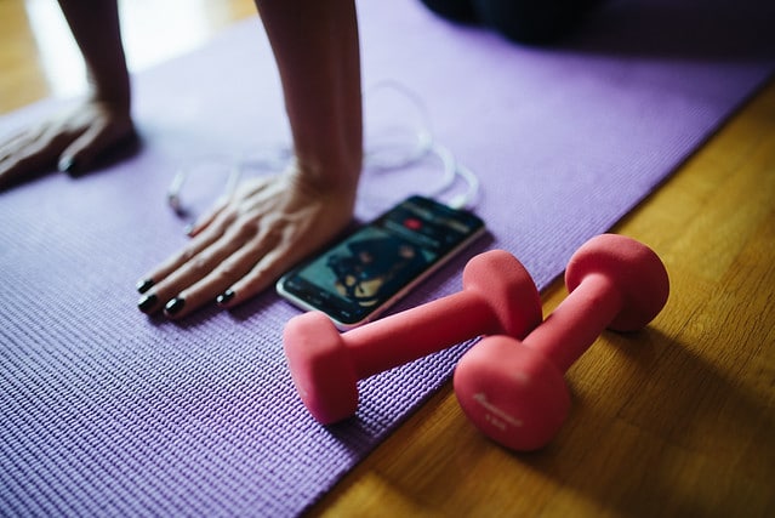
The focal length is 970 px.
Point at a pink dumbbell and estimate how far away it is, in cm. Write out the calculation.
Location: (406, 333)
Edge pixels: (295, 379), (533, 284)
Apparent size = sqrt((533 - 295)^2 + (379 - 284)^2) = 256 px
Actual size: about 14.5 cm
Depth = focal length * actual size / apparent size = 970 * 14.5 / 256 = 54.9 cm
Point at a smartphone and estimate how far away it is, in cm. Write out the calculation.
Location: (381, 261)
Edge pixels: (296, 305), (473, 215)
Apparent size = sqrt((473 - 296)^2 + (305 - 215)^2) = 199 px
Actual size: about 13.7 cm
Depth = focal length * actual size / apparent size = 970 * 13.7 / 199 = 66.8 cm
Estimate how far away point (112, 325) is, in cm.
64.7
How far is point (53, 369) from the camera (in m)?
0.613
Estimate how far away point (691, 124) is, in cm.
82.3
